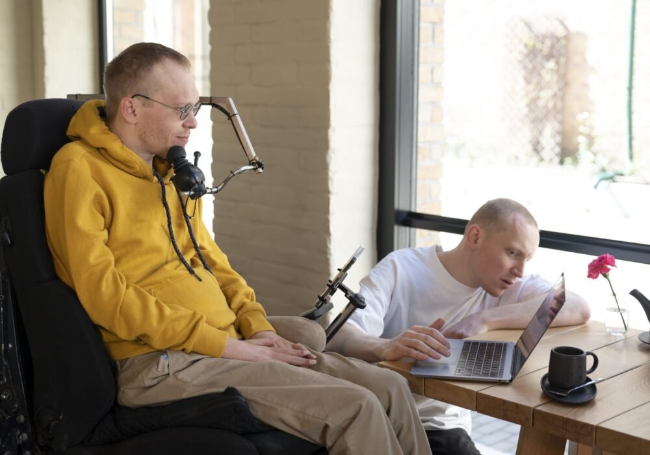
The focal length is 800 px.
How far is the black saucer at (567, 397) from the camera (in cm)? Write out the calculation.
Edge pixels: (540, 385), (597, 391)
Real span ≈ 11.8 cm
Span in the image = sqrt((597 - 540)^2 + (391 - 385)^2) = 57 px
Distance from the camera = focal length * real span / span in the image = 800 * 11.8 / 57 = 165.6 cm
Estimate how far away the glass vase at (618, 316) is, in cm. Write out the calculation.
Edge pixels: (614, 299), (614, 334)
Real span ≈ 9.7 cm
Span in the image = 334 - 299 = 35 px
Distance from the camera = focal length * real span / span in the image = 800 * 9.7 / 35 = 221.7 cm
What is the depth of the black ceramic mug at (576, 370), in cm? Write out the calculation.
Edge pixels: (548, 365), (598, 365)
Real span ≈ 10.4 cm
Span in the image = 598 - 548 = 50 px
Distance from the camera = focal length * real span / span in the image = 800 * 10.4 / 50 = 166.4 cm
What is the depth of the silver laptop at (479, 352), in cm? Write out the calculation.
Edge pixels: (410, 373), (564, 284)
Real span ≈ 40.9 cm
Span in the image = sqrt((564 - 410)^2 + (373 - 284)^2) = 178 px
Distance from the camera = focal length * real span / span in the image = 800 * 40.9 / 178 = 183.8 cm
